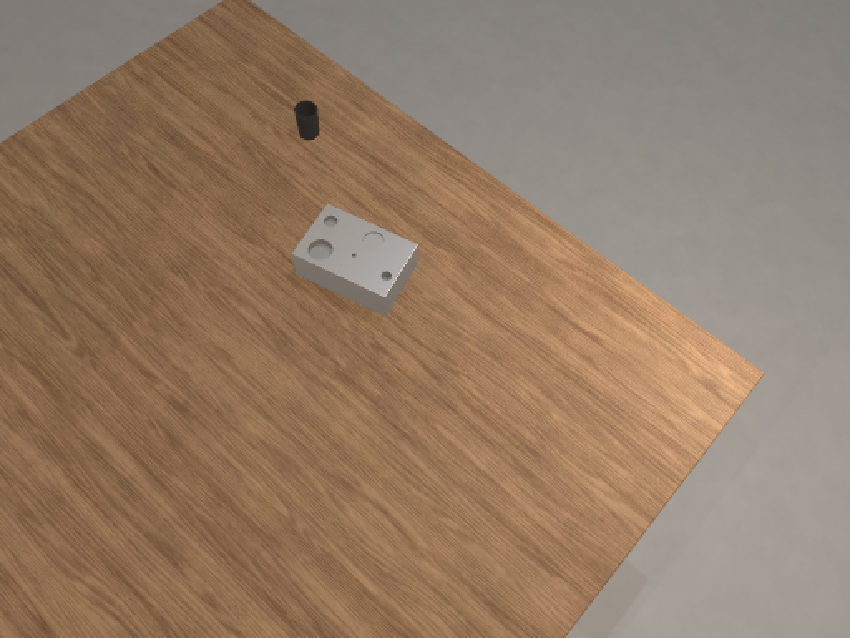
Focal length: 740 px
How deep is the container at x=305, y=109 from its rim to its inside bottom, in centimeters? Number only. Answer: 4
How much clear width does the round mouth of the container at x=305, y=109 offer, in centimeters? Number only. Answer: 3
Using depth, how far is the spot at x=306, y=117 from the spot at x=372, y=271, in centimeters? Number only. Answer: 32
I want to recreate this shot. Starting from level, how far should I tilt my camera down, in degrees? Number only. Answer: 63
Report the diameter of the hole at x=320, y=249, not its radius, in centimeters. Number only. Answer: 3
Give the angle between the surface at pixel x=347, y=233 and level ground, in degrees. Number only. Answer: 0
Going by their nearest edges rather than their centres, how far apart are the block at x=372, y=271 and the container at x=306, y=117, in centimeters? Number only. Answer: 16
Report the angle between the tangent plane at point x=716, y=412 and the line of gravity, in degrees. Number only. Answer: 90
